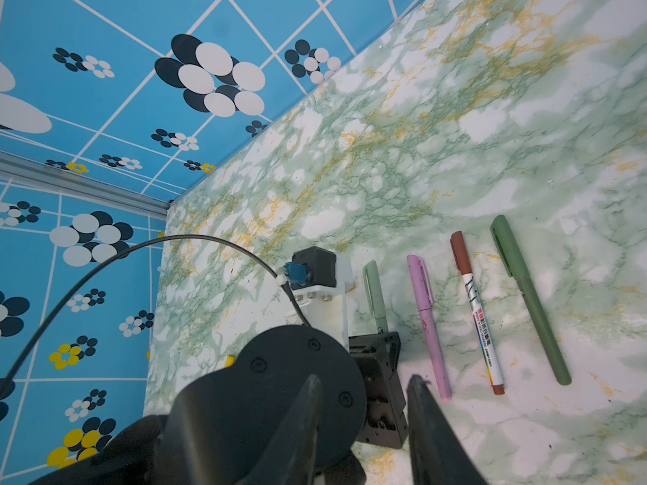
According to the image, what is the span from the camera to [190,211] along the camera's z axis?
2.286 ft

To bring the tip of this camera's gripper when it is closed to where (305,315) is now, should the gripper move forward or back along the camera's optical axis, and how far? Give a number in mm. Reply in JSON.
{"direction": "forward", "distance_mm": 119}

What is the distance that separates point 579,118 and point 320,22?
387 millimetres

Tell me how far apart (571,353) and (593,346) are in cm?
1.5

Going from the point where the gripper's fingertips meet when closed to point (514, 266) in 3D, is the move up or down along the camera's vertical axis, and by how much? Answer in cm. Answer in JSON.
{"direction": "up", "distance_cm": 2.9}

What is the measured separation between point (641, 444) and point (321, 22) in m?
0.573

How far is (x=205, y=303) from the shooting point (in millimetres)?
561

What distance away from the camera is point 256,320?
44.9cm

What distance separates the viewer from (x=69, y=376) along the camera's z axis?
2.075 ft

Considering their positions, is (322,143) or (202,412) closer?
(202,412)

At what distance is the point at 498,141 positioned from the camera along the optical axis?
0.860 ft

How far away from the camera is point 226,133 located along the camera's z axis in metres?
0.626

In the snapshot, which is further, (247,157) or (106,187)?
(106,187)

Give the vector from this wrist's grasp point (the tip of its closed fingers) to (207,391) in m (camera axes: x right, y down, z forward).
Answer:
(-0.051, -0.001, 0.004)

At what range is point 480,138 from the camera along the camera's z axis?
0.275 meters

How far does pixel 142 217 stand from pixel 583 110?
945 millimetres

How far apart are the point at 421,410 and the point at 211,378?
0.073 meters

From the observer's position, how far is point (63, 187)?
2.301 ft

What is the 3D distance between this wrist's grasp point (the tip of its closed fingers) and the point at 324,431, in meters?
0.022

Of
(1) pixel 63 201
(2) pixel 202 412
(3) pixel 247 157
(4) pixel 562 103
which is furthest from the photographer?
(1) pixel 63 201

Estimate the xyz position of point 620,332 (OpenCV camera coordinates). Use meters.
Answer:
(0.222, 0.063, 0.178)

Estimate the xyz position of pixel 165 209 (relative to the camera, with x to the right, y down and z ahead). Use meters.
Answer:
(-0.448, -0.090, 0.837)

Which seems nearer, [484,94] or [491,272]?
[491,272]

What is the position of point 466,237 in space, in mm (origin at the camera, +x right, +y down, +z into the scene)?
(148, -5, 264)

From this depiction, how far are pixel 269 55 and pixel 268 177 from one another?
193 millimetres

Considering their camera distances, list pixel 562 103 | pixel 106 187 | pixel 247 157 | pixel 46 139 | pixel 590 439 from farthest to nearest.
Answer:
1. pixel 106 187
2. pixel 46 139
3. pixel 247 157
4. pixel 562 103
5. pixel 590 439

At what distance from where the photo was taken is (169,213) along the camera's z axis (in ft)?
2.575
